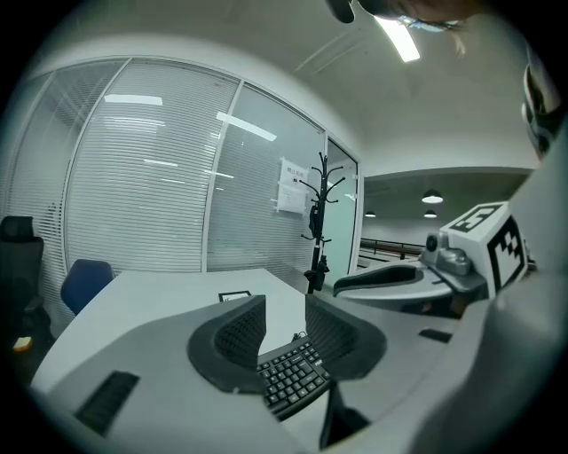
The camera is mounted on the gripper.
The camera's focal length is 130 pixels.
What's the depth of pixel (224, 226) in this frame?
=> About 88.8 cm.
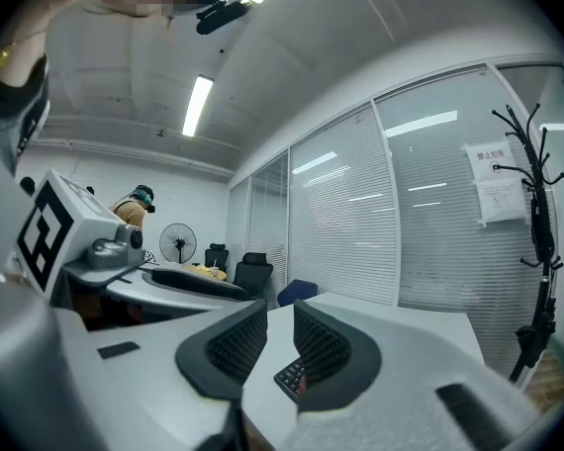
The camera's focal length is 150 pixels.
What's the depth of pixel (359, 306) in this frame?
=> About 83.5 cm.
